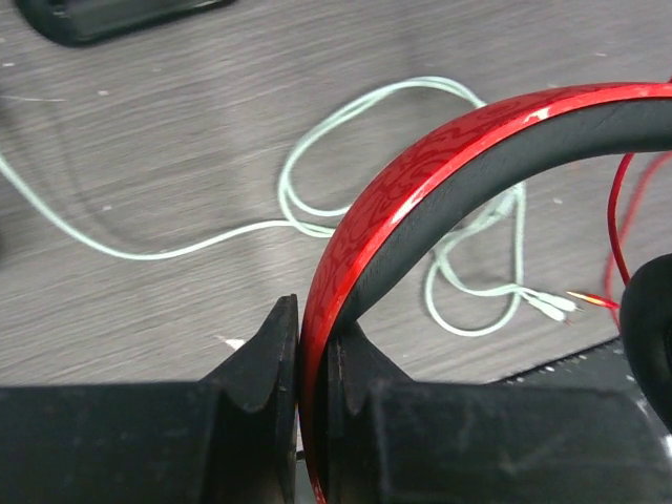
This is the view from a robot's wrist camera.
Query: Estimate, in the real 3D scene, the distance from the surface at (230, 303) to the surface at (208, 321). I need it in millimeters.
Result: 20 millimeters
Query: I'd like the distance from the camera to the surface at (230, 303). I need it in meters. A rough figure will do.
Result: 0.32 meters
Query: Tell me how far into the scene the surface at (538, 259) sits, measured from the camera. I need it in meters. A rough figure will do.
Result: 0.36 meters
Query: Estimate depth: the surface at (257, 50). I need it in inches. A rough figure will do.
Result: 12 inches
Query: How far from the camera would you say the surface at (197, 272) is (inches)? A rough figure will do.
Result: 12 inches
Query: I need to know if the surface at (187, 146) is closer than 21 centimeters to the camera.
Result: no
